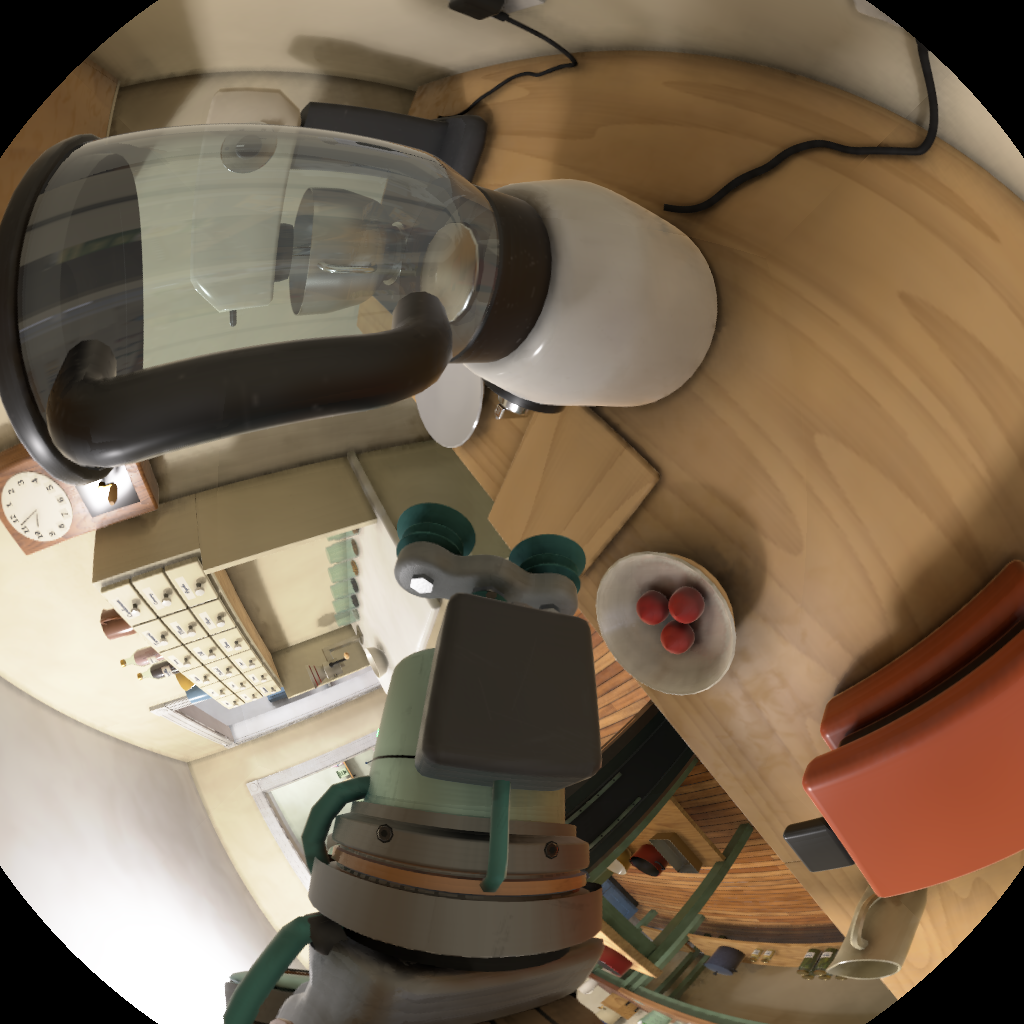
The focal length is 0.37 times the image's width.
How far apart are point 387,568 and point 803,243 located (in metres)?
1.078

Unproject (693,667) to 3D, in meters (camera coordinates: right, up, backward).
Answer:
(0.165, -0.141, -0.294)

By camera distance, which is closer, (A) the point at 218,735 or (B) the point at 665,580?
(B) the point at 665,580

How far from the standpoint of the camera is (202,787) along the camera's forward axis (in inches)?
72.71

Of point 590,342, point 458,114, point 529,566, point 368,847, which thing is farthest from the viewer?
point 458,114

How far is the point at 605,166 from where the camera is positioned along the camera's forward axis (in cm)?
23.3

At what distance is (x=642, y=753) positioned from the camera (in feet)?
2.630

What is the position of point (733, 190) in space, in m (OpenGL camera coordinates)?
(0.163, 0.237, -0.169)

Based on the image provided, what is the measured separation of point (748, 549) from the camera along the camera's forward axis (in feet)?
0.827

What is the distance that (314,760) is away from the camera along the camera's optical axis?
8.214 ft

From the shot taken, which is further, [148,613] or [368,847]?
[148,613]

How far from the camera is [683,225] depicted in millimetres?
211

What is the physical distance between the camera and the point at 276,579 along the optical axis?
124.7cm

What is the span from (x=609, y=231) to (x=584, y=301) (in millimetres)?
43

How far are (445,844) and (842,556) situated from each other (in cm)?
28.6

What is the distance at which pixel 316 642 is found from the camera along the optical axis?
1727mm

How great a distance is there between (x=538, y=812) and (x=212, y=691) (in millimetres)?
1789

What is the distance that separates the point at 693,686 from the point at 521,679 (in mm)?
292

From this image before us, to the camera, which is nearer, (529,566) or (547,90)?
(529,566)

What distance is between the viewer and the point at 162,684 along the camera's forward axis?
1.166 m

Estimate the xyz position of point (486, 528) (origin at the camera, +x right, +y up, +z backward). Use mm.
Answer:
(-73, -47, -1074)

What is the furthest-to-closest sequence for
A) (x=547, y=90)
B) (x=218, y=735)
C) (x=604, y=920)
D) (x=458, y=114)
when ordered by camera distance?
1. (x=218, y=735)
2. (x=604, y=920)
3. (x=458, y=114)
4. (x=547, y=90)

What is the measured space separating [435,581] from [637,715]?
1067 millimetres
